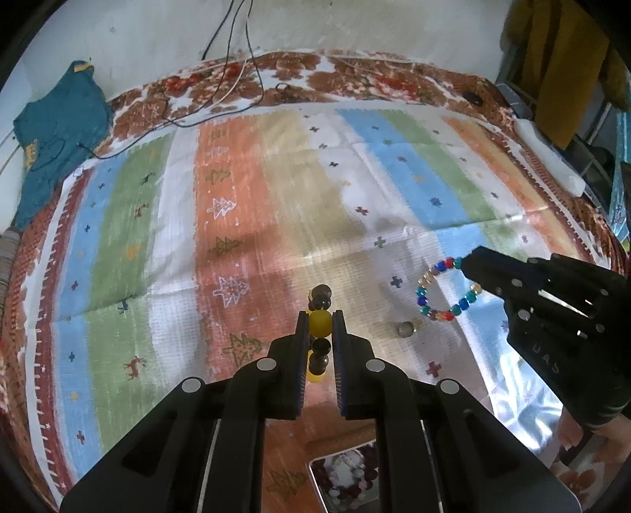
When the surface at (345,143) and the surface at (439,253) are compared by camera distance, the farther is the surface at (345,143).
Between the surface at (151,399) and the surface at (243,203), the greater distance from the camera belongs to the surface at (243,203).
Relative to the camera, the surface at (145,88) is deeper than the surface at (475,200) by 10.3cm.
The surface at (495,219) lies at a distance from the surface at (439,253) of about 19.2cm.
